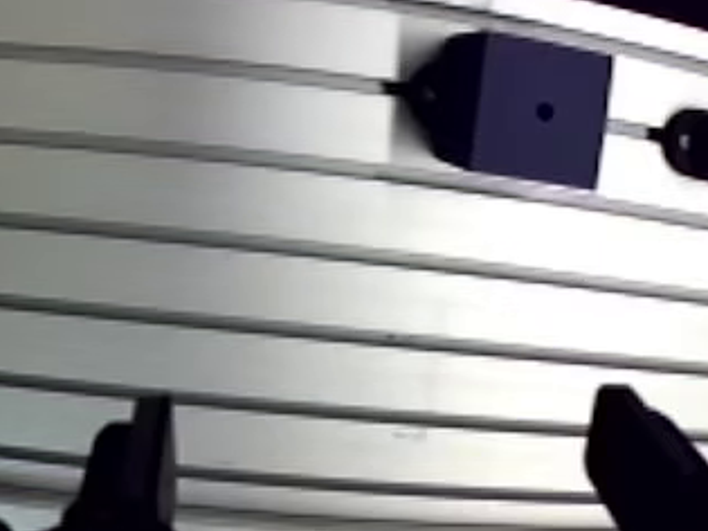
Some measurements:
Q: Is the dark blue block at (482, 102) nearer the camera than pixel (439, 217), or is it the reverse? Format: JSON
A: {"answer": "dark blue block at (482, 102)"}
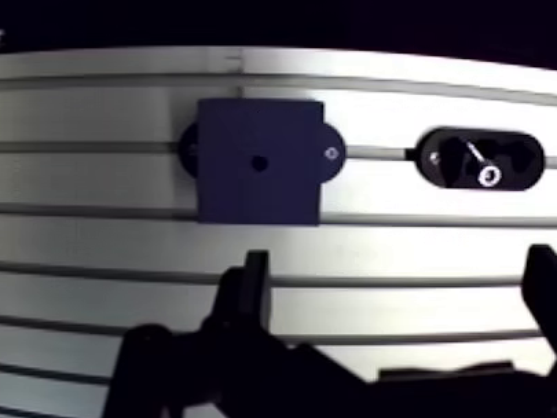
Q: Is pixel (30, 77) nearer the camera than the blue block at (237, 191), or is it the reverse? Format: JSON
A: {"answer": "blue block at (237, 191)"}
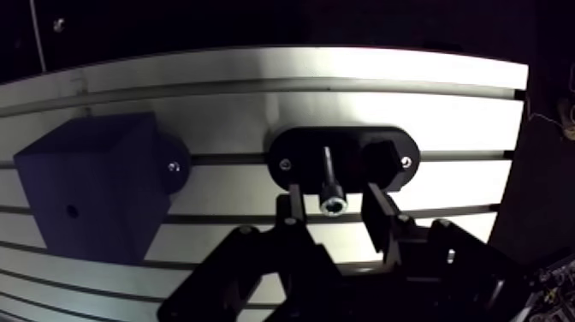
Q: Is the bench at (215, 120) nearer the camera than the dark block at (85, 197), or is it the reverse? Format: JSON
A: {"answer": "dark block"}
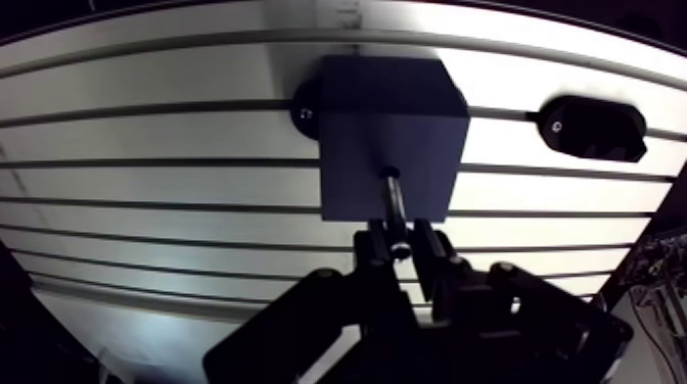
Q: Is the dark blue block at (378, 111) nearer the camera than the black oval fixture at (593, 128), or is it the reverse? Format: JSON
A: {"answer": "dark blue block"}
